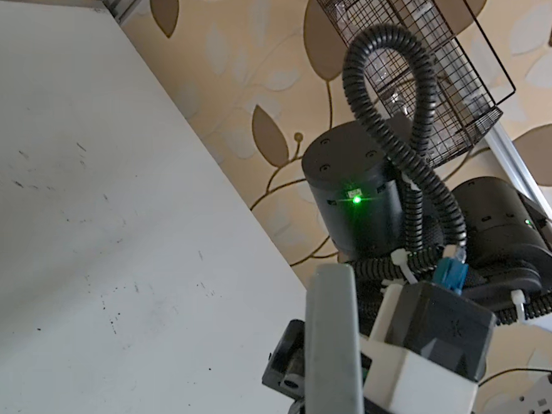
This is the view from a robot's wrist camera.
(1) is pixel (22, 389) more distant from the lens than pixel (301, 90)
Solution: nope
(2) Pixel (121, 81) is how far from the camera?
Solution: 669 millimetres
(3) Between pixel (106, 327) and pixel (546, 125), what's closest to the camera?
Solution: pixel (106, 327)
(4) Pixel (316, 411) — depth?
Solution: 76 millimetres
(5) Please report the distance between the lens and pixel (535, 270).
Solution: 254 millimetres
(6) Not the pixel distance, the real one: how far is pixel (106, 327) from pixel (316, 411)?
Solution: 429 millimetres
